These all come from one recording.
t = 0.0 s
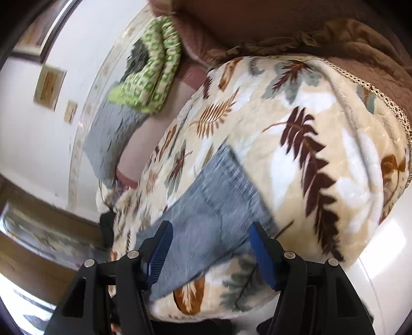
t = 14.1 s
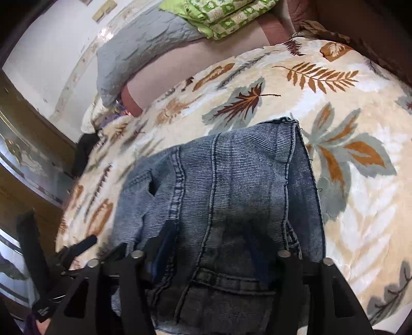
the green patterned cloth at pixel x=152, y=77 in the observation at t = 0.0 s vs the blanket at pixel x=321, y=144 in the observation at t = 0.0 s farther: The green patterned cloth.
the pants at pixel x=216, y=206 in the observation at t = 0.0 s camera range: 9.2 inches.
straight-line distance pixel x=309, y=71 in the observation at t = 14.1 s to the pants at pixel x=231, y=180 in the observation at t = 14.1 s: 11.7 inches.
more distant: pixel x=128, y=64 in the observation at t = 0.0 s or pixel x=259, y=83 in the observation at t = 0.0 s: Pixel x=128, y=64 in the observation at t = 0.0 s.
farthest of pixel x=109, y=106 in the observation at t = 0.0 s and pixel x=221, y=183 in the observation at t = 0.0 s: Pixel x=109, y=106 in the observation at t = 0.0 s.
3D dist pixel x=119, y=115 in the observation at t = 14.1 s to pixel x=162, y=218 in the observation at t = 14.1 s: 30.9 inches.
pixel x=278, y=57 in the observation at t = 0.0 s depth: 9.6 inches.
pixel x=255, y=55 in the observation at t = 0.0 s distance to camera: 12.8 inches.
